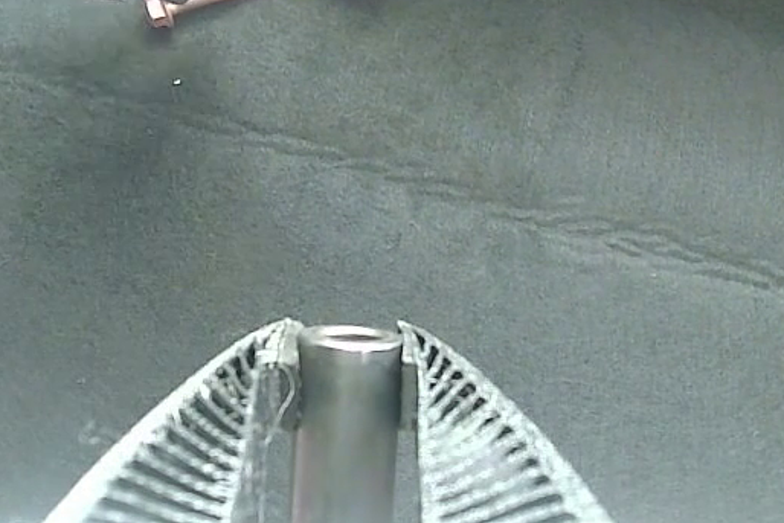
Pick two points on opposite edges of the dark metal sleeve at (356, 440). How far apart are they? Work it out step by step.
Physical size ~ 2.0 cm
Edges: (295, 438), (396, 442)
Apparent size = sqrt((396 - 295)**2 + (442 - 438)**2) = 101 px
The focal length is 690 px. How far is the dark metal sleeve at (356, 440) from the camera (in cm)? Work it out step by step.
Distance = focal length * physical size / apparent size = 690 * 2.0 / 101 = 13.7 cm
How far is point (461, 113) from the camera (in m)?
0.36
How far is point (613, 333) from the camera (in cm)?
34.7
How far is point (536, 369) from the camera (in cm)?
33.6
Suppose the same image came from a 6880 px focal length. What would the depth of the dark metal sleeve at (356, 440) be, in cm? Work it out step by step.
Distance = focal length * physical size / apparent size = 6880 * 2.0 / 101 = 136.2 cm
